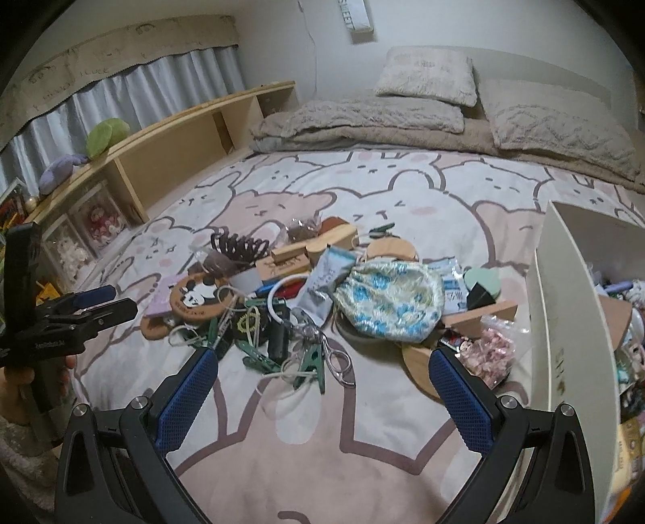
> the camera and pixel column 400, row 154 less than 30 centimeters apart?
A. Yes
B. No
B
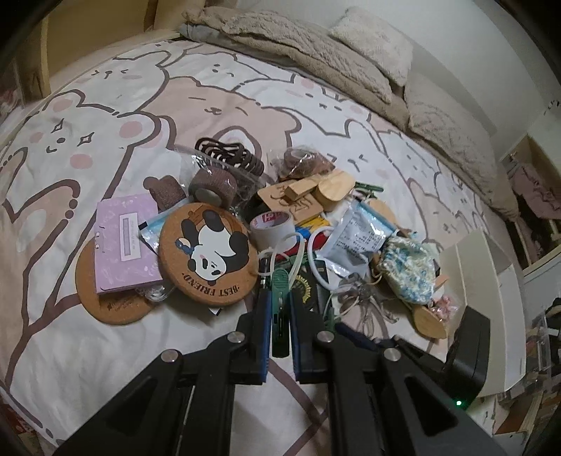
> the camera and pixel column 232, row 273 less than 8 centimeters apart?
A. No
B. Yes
A
